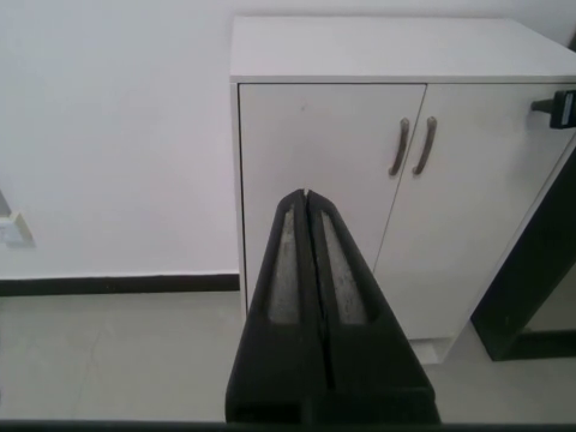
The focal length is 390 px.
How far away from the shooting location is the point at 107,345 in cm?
118.7

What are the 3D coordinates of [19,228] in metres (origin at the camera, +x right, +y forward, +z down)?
(-0.762, 1.084, 0.036)

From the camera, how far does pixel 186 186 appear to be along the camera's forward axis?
1068 mm

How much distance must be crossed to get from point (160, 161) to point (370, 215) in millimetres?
564

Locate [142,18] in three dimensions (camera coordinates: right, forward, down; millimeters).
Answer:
(-296, 790, -401)

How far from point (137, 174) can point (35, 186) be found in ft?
0.911

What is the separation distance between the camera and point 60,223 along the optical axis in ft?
3.646

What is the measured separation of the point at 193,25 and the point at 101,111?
0.979 feet

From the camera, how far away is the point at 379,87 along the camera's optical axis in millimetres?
589

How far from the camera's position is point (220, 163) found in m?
1.028

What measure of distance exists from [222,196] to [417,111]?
2.048 ft

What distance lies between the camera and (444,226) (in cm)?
80.2

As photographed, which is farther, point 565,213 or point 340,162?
point 565,213

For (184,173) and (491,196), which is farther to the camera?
(184,173)

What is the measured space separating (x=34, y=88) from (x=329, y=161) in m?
0.689

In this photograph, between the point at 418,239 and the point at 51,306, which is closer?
the point at 418,239

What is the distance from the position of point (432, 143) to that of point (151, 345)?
3.264 ft

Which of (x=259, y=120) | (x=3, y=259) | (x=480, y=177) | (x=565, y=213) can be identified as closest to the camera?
(x=259, y=120)

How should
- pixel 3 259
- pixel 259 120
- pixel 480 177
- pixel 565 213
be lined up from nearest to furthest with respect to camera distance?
pixel 259 120 < pixel 480 177 < pixel 565 213 < pixel 3 259

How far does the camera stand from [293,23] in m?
0.764

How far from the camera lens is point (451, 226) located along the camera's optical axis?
804mm

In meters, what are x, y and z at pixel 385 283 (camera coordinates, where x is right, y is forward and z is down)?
(0.225, 0.917, 0.157)

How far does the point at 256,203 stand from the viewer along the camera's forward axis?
708mm
